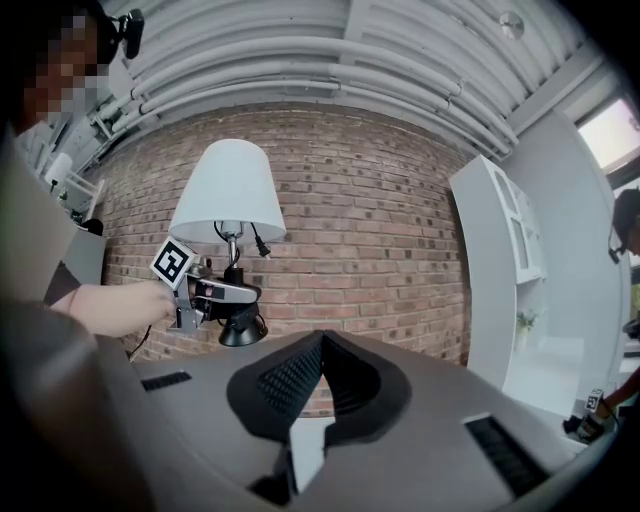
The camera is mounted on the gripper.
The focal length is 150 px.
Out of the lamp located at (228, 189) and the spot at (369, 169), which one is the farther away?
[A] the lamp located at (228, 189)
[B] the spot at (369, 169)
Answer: B
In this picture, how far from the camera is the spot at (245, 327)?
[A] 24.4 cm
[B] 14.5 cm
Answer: A
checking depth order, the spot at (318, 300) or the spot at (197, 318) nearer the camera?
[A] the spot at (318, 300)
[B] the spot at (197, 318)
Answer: B
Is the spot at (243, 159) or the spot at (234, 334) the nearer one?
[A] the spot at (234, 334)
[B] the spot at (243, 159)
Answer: B
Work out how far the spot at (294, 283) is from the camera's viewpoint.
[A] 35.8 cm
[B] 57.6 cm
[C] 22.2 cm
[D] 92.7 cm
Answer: B
